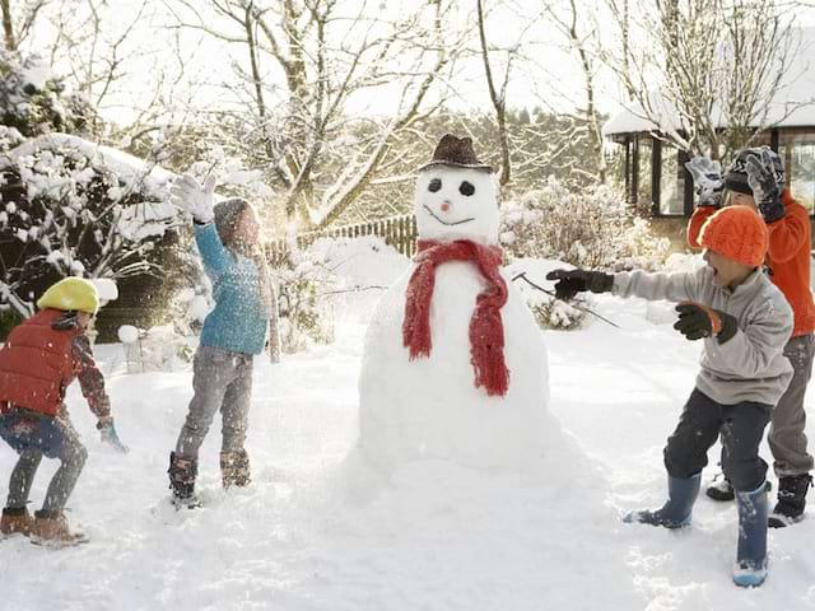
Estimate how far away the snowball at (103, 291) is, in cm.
619.5
